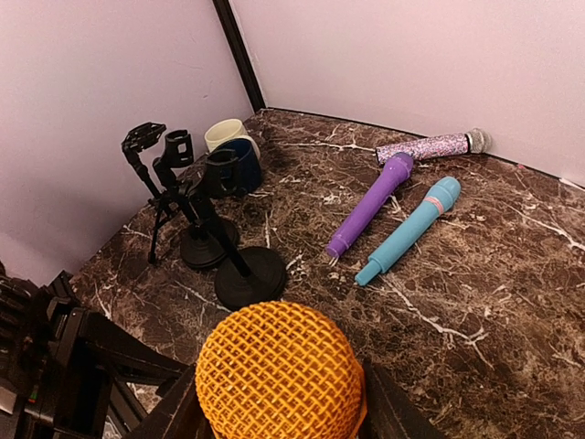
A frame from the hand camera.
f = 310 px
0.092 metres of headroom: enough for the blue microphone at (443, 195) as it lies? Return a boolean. true
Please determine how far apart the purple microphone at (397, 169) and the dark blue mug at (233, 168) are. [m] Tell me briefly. Approximately 0.296 metres.
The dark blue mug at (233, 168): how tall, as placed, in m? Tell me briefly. It's 0.212 metres tall.
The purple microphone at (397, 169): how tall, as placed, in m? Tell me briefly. I'd say 0.047 metres.
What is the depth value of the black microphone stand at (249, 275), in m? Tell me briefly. Looks like 0.460 metres.
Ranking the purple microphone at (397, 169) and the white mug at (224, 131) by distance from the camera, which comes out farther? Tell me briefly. The farther one is the white mug.
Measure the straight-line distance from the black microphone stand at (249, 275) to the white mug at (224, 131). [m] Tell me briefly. About 0.361 metres.
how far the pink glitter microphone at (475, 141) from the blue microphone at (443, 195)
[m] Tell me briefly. ~0.177 metres
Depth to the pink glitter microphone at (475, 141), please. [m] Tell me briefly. It's 0.506 metres away.
